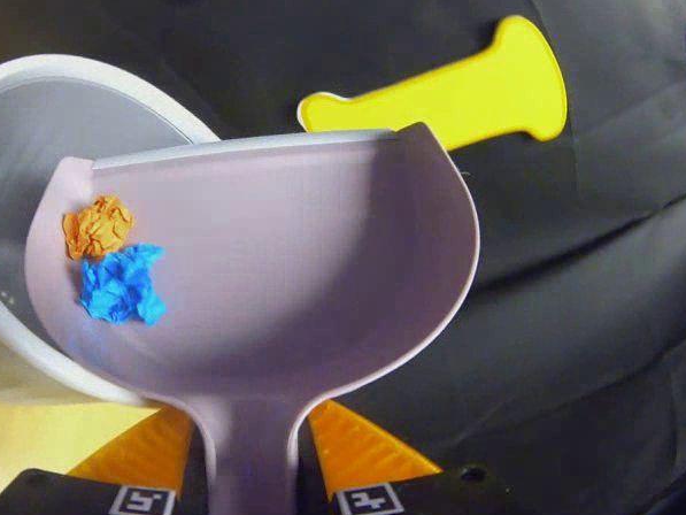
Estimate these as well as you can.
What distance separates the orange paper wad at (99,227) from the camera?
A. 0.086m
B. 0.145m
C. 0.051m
B
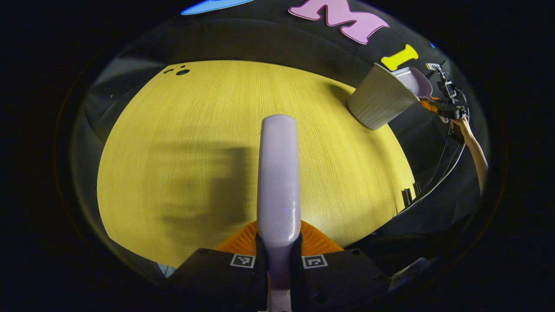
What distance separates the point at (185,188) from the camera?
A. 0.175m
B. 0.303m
A
